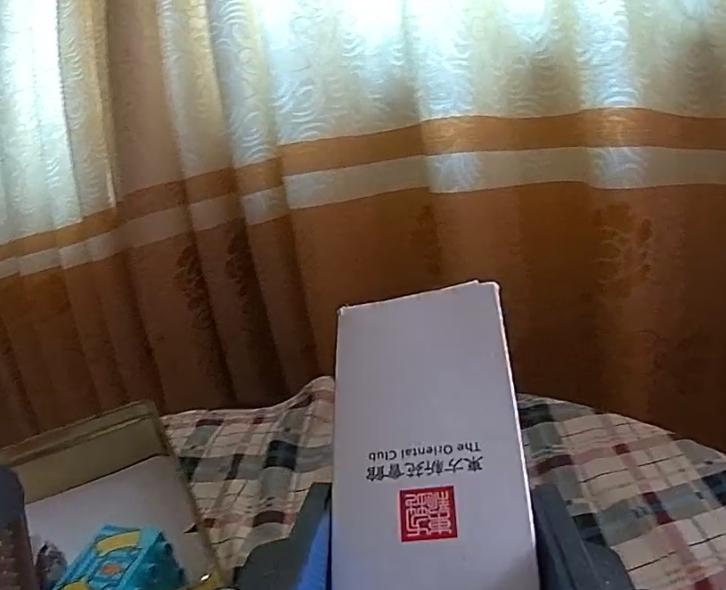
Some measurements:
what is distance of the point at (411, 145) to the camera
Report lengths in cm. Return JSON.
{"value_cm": 54.8}

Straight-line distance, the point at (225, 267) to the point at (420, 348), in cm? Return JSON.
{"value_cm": 55.7}

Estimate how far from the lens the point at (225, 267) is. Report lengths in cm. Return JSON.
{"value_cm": 65.0}

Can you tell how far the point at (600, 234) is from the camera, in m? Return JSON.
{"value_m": 0.420}

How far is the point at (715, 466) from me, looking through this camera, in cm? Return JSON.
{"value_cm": 22.9}

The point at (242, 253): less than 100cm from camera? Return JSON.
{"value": true}

